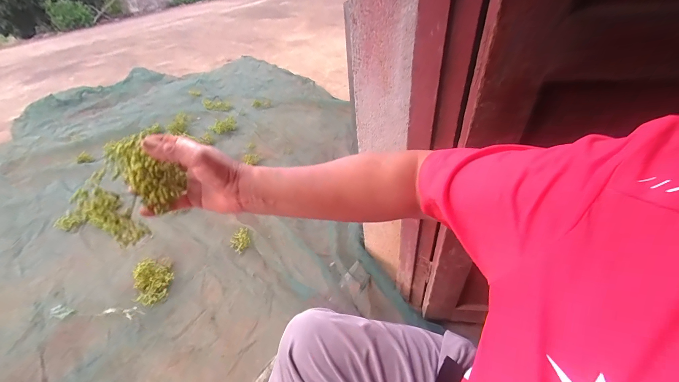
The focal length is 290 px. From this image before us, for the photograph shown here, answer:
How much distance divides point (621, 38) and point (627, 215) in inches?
12.84

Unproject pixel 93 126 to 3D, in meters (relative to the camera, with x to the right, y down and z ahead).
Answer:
(-1.809, -0.476, 2.099)

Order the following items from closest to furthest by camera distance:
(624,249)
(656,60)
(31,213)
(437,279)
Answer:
(624,249) → (656,60) → (437,279) → (31,213)

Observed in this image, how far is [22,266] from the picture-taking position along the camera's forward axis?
1.25 m

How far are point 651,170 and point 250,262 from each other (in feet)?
3.85

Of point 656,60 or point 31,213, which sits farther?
point 31,213

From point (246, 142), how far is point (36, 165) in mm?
1252

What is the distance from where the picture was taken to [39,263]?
1.25 metres

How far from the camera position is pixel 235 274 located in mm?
1128

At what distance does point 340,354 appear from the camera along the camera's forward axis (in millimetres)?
461

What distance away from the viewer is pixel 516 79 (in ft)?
1.30

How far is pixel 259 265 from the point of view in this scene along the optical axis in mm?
1149

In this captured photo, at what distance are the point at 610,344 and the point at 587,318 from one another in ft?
0.05

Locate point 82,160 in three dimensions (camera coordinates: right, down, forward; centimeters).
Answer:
(-157.3, -19.0, 175.1)

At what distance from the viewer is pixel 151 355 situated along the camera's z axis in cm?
90.1

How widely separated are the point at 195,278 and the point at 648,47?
1331 mm

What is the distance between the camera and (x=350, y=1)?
0.52 m

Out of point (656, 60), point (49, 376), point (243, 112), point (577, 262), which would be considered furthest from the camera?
point (243, 112)

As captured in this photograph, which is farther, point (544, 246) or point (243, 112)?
point (243, 112)

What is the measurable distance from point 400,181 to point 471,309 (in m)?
0.66

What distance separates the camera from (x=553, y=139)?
44.0 centimetres

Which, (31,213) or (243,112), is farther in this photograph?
(243,112)

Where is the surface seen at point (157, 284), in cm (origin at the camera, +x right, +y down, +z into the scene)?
(-69.1, 35.6, 108.4)
